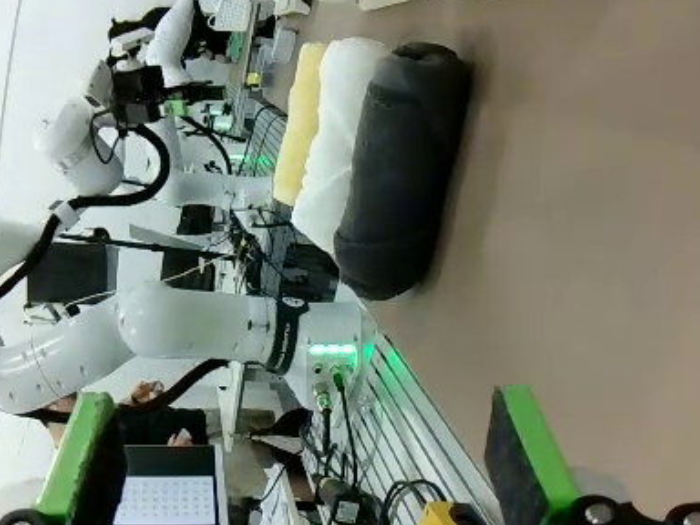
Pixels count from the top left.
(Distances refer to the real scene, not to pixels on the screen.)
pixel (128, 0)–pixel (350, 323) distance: 358.7 cm
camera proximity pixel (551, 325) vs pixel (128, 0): pixel (551, 325)
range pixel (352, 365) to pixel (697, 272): 80.9 cm
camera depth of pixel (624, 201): 32.6 cm
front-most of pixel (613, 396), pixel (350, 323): pixel (613, 396)
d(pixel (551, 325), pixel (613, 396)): 7.3 cm
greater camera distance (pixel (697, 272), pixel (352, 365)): pixel (352, 365)
